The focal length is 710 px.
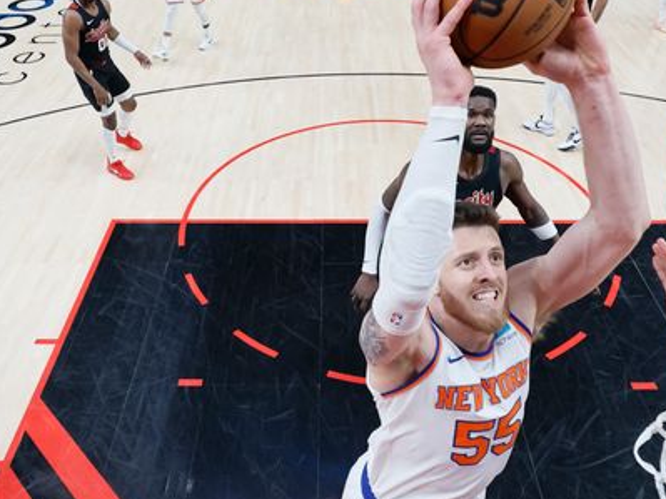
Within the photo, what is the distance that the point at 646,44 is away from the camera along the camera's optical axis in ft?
28.3

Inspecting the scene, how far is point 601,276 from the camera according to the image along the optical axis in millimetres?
2048

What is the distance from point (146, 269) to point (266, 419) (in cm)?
172

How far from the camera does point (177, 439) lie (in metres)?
3.89

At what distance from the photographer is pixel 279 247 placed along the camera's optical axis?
17.4ft

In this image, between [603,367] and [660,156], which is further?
[660,156]

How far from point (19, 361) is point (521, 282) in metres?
3.44

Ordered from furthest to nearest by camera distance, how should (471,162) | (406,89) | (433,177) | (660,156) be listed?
(406,89) → (660,156) → (471,162) → (433,177)

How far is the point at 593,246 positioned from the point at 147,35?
26.8 feet

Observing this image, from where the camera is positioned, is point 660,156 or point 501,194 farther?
point 660,156

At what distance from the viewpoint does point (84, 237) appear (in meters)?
5.51

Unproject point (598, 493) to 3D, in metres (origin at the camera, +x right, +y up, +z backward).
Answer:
(1.36, -1.25, -3.53)

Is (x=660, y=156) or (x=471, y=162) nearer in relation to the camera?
(x=471, y=162)

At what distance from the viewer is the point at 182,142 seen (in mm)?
6796

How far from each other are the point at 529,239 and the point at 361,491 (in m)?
3.22

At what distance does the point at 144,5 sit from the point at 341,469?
8227mm

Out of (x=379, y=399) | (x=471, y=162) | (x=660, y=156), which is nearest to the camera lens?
(x=379, y=399)

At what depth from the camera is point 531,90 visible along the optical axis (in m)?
7.60

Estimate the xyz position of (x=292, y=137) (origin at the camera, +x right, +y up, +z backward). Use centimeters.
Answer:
(-38, 107, -682)

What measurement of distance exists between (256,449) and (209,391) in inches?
20.7

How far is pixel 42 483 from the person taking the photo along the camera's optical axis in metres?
3.69

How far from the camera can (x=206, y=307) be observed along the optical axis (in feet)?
15.6

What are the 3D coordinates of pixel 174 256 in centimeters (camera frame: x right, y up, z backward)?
(-116, -5, -528)
